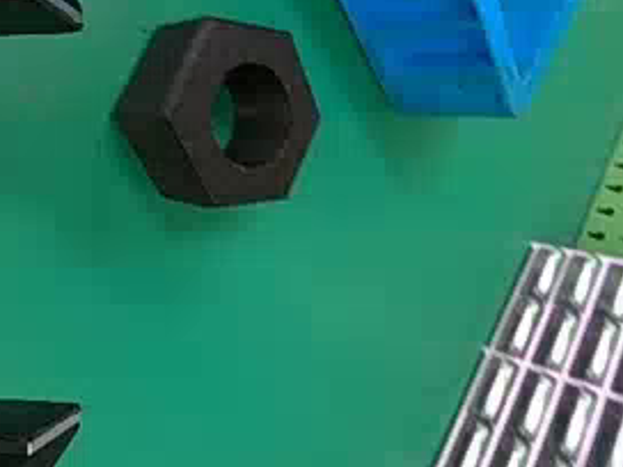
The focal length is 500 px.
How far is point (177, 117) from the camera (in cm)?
20.7
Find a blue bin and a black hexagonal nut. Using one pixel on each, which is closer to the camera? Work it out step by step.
Blue bin: at (461, 12), depth ~ 29.4 cm
Black hexagonal nut: at (207, 53), depth ~ 21.3 cm
Depths: 21.3 < 29.4
Closer: black hexagonal nut
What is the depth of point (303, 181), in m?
0.33
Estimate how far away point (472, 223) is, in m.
0.53
